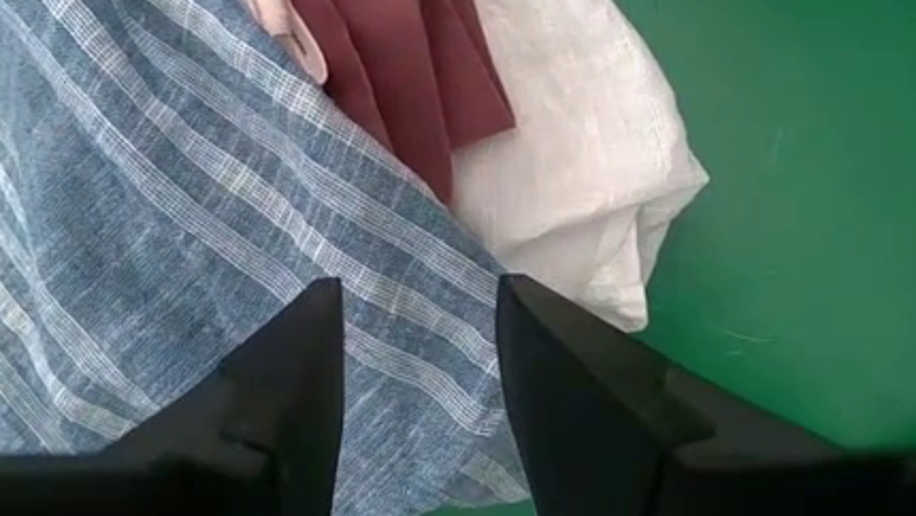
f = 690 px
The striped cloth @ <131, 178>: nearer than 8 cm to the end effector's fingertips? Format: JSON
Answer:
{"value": false}
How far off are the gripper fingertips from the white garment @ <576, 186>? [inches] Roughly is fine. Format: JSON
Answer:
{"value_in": 5}
